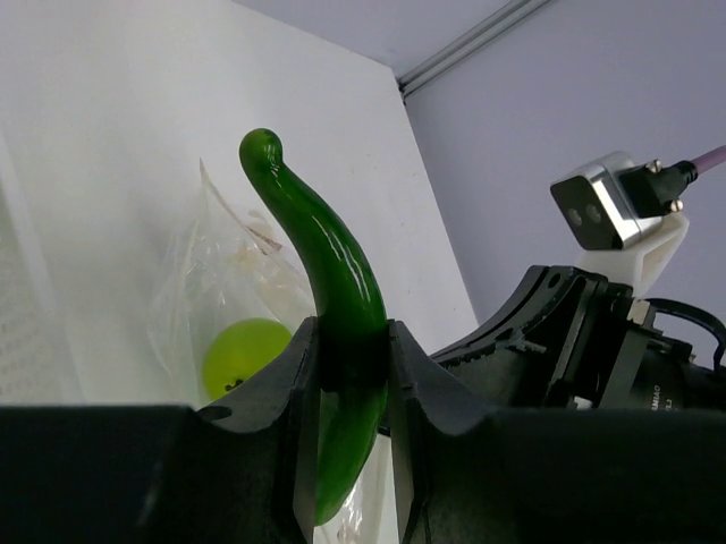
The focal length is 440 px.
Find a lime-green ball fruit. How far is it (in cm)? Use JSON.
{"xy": [251, 342], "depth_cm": 34.1}
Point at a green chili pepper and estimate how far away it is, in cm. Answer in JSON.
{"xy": [348, 300], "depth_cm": 12.7}
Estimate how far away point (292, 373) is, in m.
0.097
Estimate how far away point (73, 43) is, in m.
0.374
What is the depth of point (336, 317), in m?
0.128
